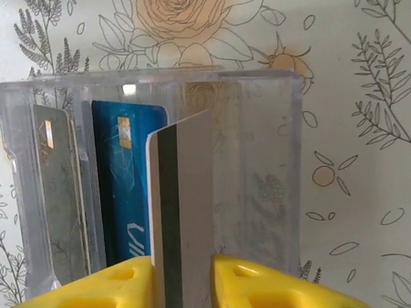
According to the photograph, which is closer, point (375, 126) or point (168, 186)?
point (168, 186)

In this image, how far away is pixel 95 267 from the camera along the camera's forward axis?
136 millimetres

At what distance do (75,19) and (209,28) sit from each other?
60 millimetres

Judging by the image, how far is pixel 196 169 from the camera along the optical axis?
0.286 ft

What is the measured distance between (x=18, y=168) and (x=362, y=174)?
162mm

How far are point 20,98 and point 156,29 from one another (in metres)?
0.074

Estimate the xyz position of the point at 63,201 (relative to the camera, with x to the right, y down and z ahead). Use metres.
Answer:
(-0.054, 0.018, 0.132)

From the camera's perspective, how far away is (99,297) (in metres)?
0.071

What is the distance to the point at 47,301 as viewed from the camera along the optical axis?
0.067 meters

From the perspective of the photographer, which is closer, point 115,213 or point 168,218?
point 168,218

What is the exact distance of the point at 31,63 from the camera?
16.0cm

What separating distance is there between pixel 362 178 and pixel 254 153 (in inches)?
1.85

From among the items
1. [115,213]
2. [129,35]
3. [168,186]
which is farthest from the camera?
[129,35]

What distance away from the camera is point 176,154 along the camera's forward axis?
8.1 centimetres

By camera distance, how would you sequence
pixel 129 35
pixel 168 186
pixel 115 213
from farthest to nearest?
pixel 129 35 > pixel 115 213 > pixel 168 186

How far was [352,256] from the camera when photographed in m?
0.165

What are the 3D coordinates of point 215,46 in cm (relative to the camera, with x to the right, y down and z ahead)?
(0.4, -4.6, 15.0)

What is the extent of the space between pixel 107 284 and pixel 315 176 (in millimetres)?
110

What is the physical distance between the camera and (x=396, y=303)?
0.553 feet

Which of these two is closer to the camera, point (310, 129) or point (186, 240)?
point (186, 240)

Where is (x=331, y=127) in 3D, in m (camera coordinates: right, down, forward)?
(0.053, -0.011, 0.153)

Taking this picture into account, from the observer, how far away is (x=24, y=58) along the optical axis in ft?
0.525
